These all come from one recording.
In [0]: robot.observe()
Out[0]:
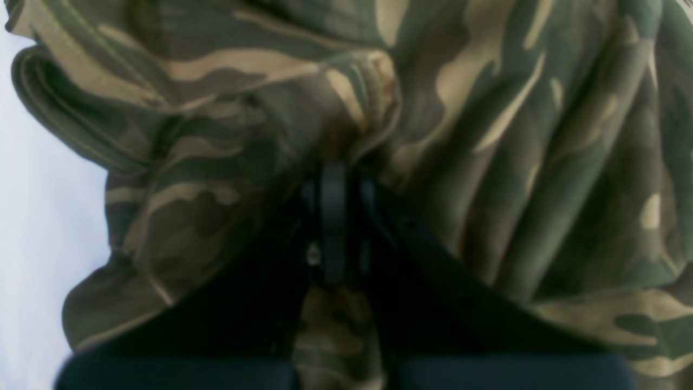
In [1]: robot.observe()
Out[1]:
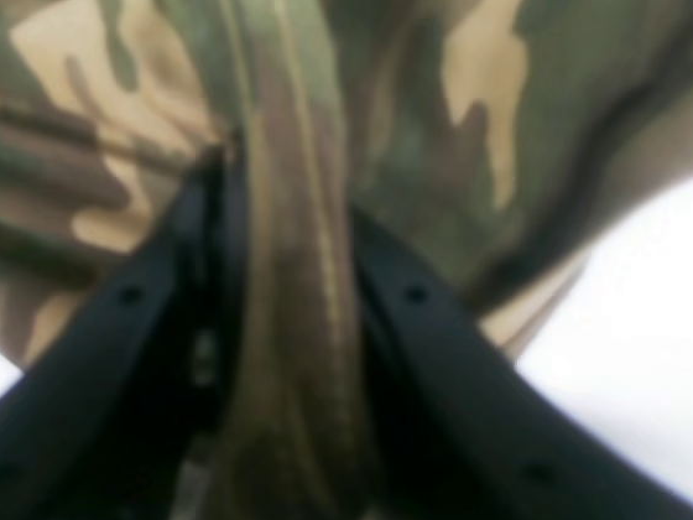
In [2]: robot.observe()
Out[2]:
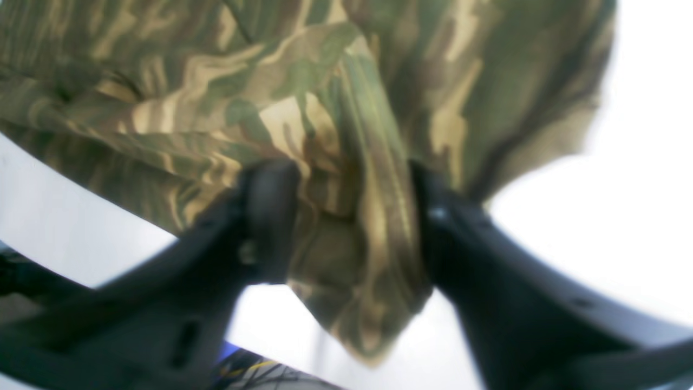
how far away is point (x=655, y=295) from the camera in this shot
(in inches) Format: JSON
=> {"answer_in": 5.5}
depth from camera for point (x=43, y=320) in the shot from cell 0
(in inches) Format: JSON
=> {"answer_in": 6.7}
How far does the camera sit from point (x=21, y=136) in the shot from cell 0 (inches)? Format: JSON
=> {"answer_in": 7.3}
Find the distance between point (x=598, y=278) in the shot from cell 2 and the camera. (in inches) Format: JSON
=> {"answer_in": 5.8}
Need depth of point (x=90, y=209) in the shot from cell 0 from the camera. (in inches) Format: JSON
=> {"answer_in": 6.7}
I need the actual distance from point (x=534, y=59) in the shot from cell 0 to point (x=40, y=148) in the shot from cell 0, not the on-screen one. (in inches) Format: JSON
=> {"answer_in": 10.8}
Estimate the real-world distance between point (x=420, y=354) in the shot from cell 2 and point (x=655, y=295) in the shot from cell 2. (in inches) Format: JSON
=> {"answer_in": 4.7}
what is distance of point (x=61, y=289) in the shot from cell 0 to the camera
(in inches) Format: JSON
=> {"answer_in": 6.7}
